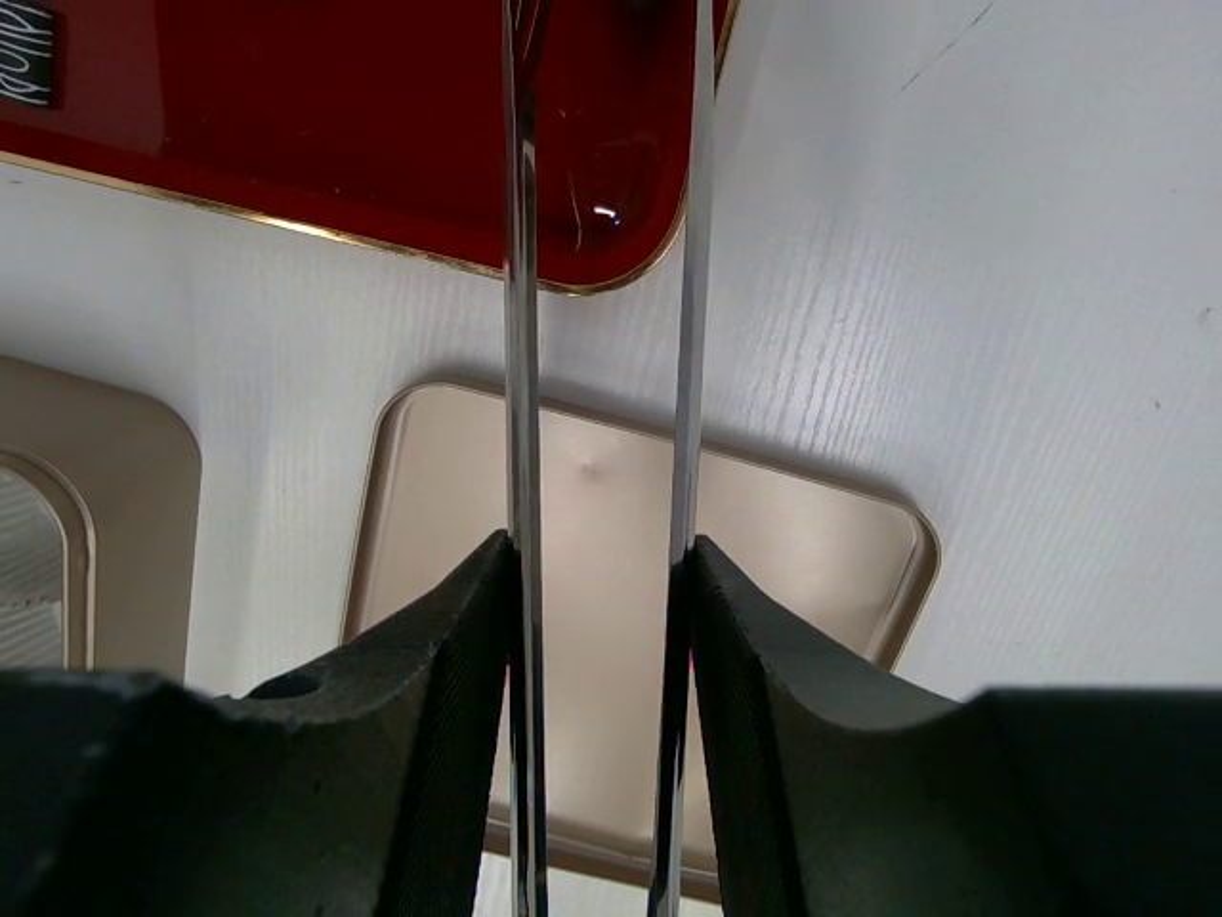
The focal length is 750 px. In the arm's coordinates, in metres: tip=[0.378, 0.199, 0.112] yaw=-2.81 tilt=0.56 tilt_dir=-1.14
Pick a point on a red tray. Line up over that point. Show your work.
Red tray: pixel (340, 119)
Going straight down, the gripper lands at: (623, 423)
Offset right in the image ≈ -0.081 m
Offset up in the image ≈ 0.088 m
Image right, in the arm's axes = (cos(yaw), sin(yaw)) = (cos(-2.81), sin(-2.81)) = (-0.946, -0.326)
Image up, in the arm's axes = (-sin(yaw), cos(yaw)) = (0.326, -0.946)
Move = offset right × image right + offset up × image up = -0.081 × (-0.946, -0.326) + 0.088 × (0.326, -0.946) = (0.105, -0.057) m
Target = tip + move = (0.378, 0.199) + (0.105, -0.057) = (0.483, 0.142) m
Length of the move = √(0.105² + (-0.057)²) = 0.119 m
Lined up before the move (within 0.02 m)? 0.119 ≥ 0.02, so no
